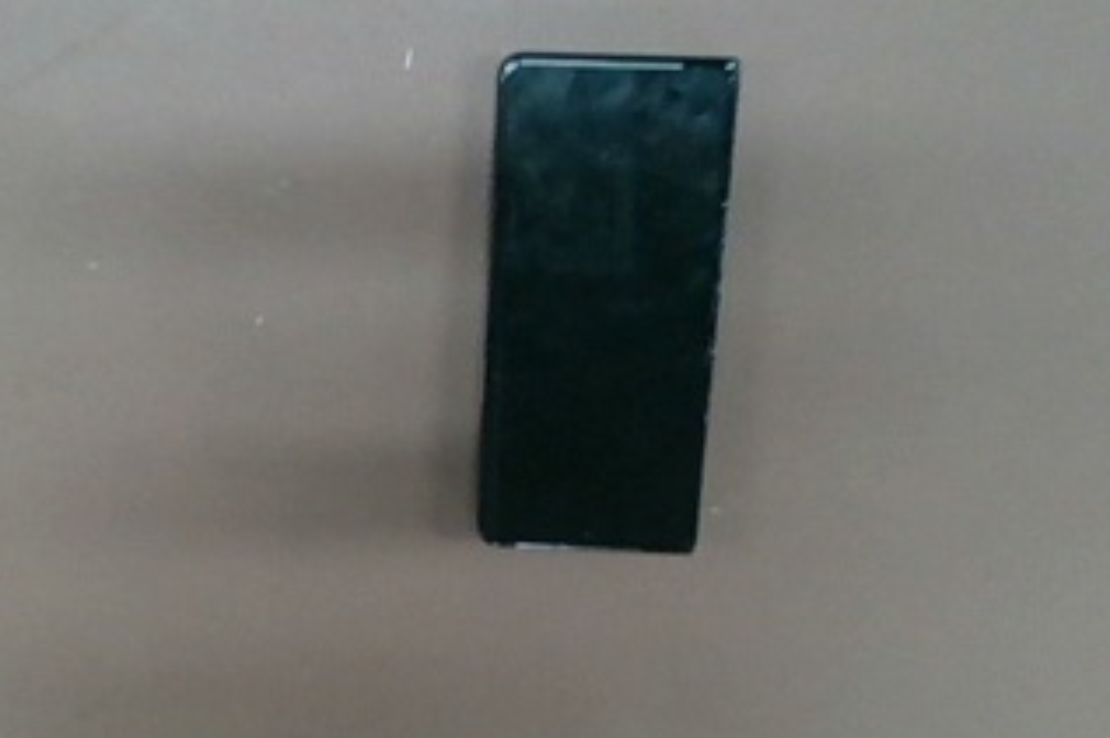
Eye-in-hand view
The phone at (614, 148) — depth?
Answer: Its depth is about 41cm.
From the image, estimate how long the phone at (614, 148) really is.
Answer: About 16cm.
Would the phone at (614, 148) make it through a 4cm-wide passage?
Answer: no
